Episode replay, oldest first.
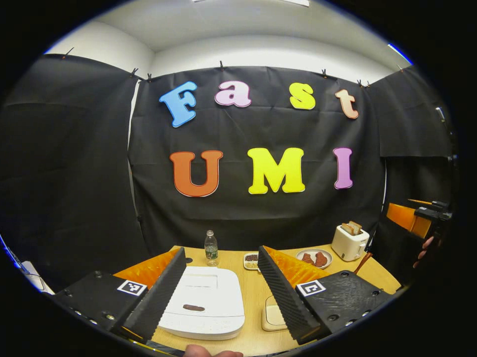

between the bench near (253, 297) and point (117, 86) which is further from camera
point (117, 86)
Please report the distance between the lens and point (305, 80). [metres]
approximately 0.820 meters
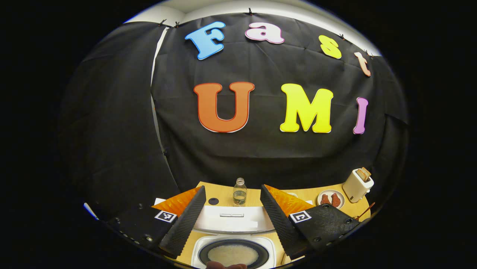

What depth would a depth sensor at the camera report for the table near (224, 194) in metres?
approximately 0.552 meters
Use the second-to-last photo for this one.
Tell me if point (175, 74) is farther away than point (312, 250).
yes
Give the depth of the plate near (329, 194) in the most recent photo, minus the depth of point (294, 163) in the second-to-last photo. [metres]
-0.452 meters
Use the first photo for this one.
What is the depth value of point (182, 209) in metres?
approximately 0.877 meters
